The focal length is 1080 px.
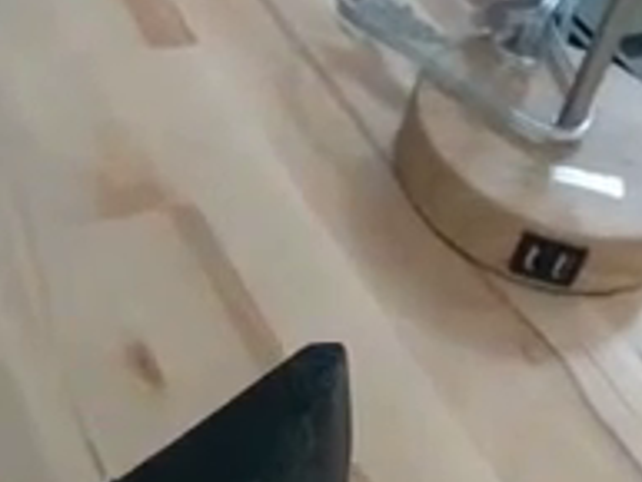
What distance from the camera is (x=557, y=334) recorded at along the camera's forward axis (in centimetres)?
42.0

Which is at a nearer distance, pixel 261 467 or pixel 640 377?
pixel 261 467

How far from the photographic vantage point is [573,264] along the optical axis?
0.426 metres

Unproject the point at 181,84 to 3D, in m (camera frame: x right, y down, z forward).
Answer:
(-0.058, -0.068, 0.484)

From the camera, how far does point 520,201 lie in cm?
42.6

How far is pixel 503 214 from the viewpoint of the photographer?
0.425 metres

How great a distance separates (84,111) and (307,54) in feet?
0.371

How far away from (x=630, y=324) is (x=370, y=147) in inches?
5.39

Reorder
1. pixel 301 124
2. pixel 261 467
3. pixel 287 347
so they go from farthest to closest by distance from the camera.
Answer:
1. pixel 301 124
2. pixel 287 347
3. pixel 261 467

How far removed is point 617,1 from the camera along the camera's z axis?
0.418 meters

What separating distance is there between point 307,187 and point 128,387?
0.405ft

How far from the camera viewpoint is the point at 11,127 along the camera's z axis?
0.444 meters

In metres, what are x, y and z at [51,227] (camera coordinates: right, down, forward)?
(-0.095, -0.005, 0.412)

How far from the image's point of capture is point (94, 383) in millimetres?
367

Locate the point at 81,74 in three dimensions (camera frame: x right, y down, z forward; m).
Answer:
(-0.098, -0.070, 0.476)

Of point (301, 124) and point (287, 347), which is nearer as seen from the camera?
point (287, 347)

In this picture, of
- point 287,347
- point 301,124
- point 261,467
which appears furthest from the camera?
point 301,124

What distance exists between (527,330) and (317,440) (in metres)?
0.339

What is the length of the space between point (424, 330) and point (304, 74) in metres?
0.155

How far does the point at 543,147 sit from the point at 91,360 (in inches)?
7.94

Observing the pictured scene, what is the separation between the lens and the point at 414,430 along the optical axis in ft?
1.234

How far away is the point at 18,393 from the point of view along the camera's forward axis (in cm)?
36.0
